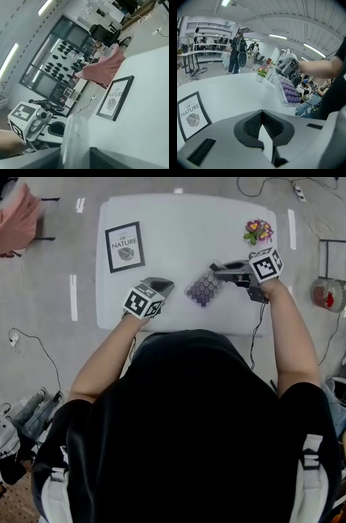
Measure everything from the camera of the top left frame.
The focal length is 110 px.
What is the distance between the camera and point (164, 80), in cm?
30.1

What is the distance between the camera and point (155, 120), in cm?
25.8

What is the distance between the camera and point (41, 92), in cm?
433.2

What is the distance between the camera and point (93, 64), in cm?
151.6

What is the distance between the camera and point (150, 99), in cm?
31.3

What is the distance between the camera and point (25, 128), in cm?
22.3

